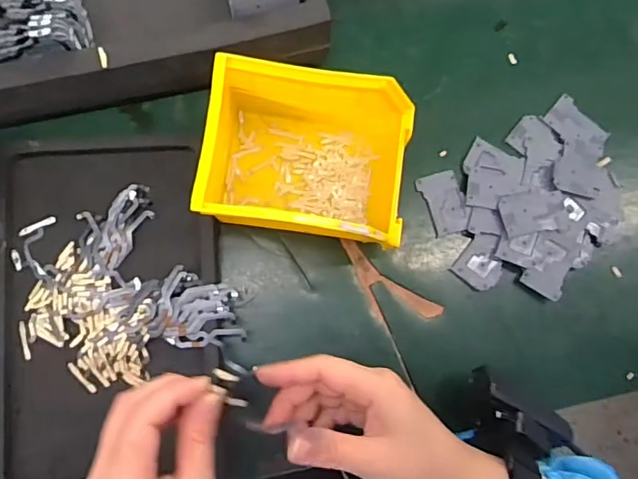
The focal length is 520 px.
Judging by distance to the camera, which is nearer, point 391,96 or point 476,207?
point 391,96

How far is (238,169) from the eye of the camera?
39.1cm

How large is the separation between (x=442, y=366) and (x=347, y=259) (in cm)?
10.7

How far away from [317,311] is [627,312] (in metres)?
0.23

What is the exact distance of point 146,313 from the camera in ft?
1.18

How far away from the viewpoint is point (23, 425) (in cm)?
34.6

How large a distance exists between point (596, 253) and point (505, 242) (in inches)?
2.85

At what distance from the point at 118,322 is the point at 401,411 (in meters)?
0.20

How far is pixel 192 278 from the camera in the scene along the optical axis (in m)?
0.36

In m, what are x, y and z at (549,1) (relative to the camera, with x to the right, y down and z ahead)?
(0.187, -0.193, 0.432)

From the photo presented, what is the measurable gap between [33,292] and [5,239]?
4.1 cm

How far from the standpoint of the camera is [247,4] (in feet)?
1.19

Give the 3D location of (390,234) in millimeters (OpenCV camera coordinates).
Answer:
(50, -3, 362)

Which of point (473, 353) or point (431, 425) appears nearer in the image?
point (431, 425)

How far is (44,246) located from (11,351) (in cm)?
7.5

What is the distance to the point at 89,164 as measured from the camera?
38.1cm

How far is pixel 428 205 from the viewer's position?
0.40m

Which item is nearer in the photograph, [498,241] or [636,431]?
[498,241]

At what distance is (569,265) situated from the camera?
1.272ft

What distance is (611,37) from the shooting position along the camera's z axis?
43.0 cm

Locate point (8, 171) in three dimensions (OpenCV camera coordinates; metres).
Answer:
(-0.220, -0.048, 0.365)

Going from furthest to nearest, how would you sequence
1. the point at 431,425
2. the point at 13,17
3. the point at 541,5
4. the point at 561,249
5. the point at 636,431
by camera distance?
the point at 636,431
the point at 541,5
the point at 561,249
the point at 13,17
the point at 431,425

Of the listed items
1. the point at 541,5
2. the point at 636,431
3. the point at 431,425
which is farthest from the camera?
the point at 636,431
